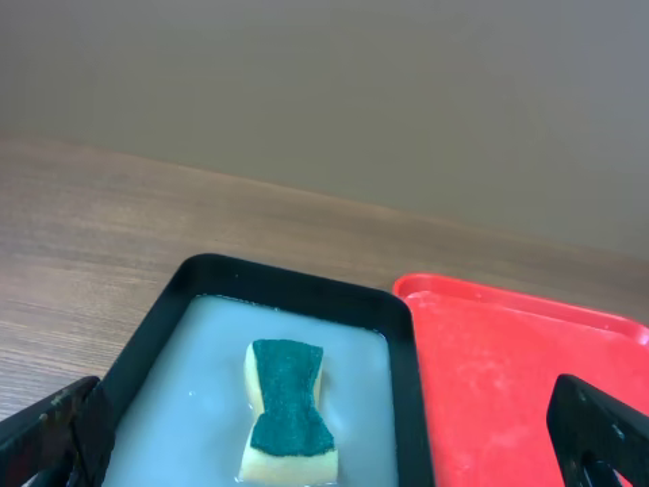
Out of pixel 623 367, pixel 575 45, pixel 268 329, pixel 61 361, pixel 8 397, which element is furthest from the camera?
pixel 575 45

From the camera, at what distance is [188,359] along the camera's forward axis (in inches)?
12.27

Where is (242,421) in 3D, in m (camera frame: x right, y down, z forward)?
(-0.052, 0.113, 0.278)

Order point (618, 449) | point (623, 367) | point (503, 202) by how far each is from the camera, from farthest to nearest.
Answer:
point (503, 202), point (623, 367), point (618, 449)

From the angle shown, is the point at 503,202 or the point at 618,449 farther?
the point at 503,202

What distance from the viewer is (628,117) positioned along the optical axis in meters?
0.555

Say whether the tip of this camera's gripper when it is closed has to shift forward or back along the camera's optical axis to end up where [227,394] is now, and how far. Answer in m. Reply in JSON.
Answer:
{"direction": "forward", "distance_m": 0.199}

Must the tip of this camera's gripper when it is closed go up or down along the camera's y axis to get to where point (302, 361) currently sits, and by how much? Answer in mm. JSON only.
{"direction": "down", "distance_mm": 45}

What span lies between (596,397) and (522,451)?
0.267 meters

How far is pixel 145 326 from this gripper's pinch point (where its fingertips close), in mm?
223

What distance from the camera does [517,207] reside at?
626 mm

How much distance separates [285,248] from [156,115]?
276 mm

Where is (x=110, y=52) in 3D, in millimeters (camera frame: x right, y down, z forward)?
(-268, -239, 548)

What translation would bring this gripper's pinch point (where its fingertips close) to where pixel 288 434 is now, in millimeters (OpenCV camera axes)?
(-20, 72, 148)

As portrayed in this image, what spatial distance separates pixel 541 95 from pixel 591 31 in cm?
8.4

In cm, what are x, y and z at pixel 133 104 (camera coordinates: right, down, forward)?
(-25.2, -18.3, 57.9)

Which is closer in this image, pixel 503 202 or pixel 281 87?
pixel 281 87

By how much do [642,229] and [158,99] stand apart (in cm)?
70.8

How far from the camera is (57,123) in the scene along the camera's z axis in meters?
0.595

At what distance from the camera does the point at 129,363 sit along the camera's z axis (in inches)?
10.43

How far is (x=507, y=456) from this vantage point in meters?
0.296

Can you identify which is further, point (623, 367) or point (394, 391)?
point (623, 367)

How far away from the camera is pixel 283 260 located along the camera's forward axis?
455 mm

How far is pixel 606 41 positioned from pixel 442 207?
0.911ft

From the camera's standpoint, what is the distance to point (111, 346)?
0.311 m

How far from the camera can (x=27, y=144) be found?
0.563 meters

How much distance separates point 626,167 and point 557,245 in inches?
5.40
